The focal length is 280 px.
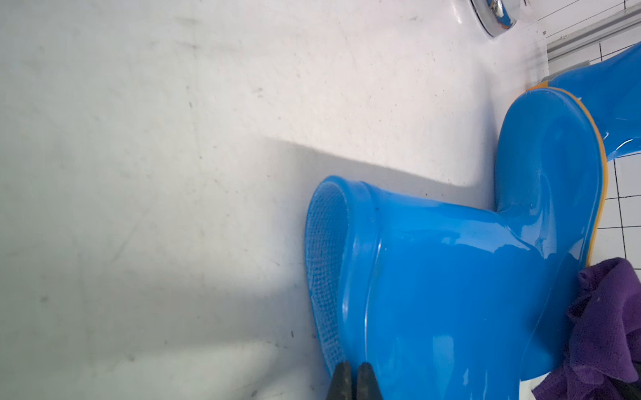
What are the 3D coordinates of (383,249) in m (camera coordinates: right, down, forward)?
(0.023, 0.017, 0.096)

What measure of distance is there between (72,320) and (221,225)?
3.9cm

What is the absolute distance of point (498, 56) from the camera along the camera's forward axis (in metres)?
0.326

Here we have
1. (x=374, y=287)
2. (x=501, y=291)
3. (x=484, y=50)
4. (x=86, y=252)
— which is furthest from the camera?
(x=484, y=50)

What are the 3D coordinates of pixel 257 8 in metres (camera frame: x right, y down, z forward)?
(-0.022, -0.066, 0.109)

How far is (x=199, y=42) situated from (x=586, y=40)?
860mm

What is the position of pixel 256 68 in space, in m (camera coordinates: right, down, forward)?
(-0.022, -0.044, 0.104)

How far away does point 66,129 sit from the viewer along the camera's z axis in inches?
2.77

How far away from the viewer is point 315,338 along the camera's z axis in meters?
0.109

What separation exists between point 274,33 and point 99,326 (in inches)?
4.09

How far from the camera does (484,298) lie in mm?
151

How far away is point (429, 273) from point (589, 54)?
82.8 cm

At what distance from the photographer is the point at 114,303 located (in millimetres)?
71

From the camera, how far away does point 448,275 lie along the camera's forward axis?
0.128 meters

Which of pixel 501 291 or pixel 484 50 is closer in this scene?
pixel 501 291

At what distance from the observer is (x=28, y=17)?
70 millimetres

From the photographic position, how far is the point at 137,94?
80 mm

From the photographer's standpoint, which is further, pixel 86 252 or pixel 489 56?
pixel 489 56

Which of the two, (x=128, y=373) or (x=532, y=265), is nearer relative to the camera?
(x=128, y=373)

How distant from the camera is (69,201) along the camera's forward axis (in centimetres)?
6.9

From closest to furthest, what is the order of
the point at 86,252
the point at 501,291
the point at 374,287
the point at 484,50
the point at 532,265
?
the point at 86,252, the point at 374,287, the point at 501,291, the point at 532,265, the point at 484,50

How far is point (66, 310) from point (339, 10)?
0.484 ft

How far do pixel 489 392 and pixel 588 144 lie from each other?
0.612ft
